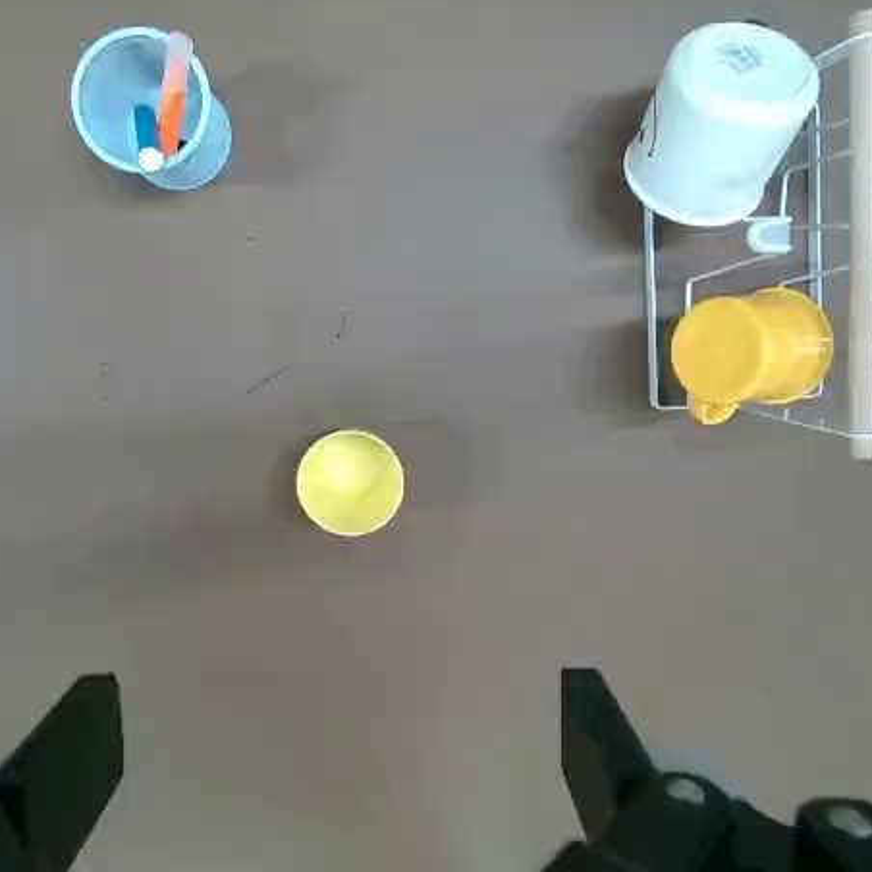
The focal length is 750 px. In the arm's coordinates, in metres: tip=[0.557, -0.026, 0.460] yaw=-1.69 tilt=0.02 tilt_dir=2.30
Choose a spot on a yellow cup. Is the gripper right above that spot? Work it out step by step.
Yellow cup: pixel (761, 346)
Going straight down, the gripper lands at: (385, 408)
Offset right in the image: about 0.223 m
Offset up in the image: about 0.056 m
Image right, in the arm's axes = (cos(yaw), sin(yaw)) = (cos(-1.69), sin(-1.69)) = (-0.119, -0.993)
Image up, in the arm's axes = (-sin(yaw), cos(yaw)) = (0.993, -0.119)
Move = offset right * image right + offset up * image up = 0.223 * (-0.119, -0.993) + 0.056 * (0.993, -0.119) = (0.029, -0.228) m
Goal = tip + move = (0.557, -0.026) + (0.029, -0.228) = (0.586, -0.254) m
Distance to move = sqrt(0.029^2 + (-0.228)^2) = 0.230 m
Lined up (within 0.02 m)? 0.230 >= 0.02, so no
